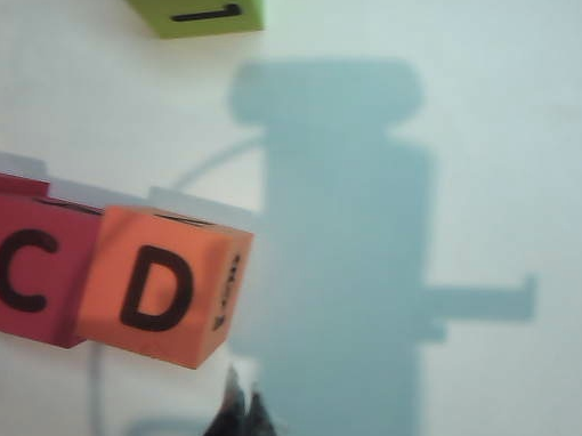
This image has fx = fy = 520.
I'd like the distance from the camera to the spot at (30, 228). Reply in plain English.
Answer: Looks like 0.200 m.
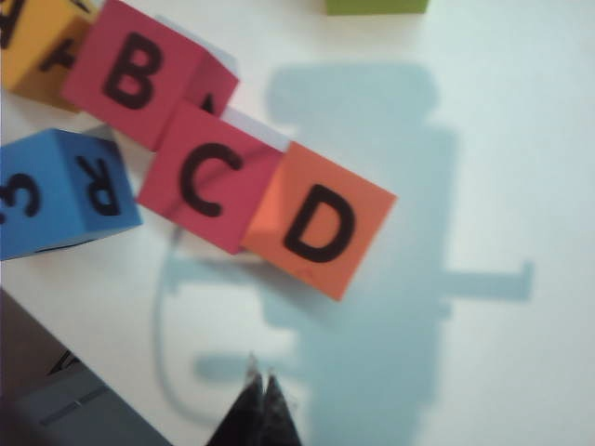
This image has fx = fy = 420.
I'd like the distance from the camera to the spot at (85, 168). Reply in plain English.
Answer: Looks like 0.205 m.
